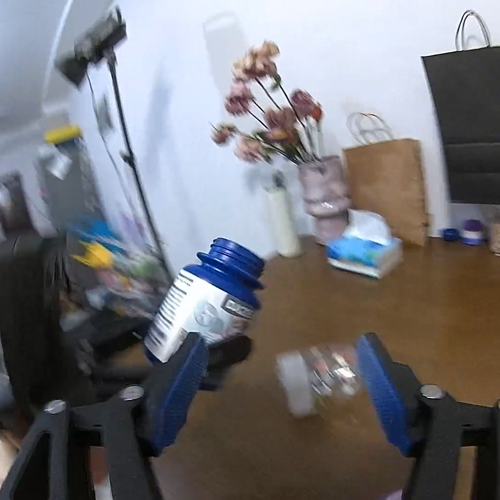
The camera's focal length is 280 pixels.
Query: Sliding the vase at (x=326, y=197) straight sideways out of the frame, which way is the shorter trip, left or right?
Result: right
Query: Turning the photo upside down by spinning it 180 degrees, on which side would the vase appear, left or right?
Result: left
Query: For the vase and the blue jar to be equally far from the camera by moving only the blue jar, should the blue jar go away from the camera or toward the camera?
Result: away from the camera
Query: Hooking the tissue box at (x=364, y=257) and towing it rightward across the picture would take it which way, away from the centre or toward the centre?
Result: away from the centre
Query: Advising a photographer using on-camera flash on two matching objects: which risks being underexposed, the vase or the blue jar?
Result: the vase
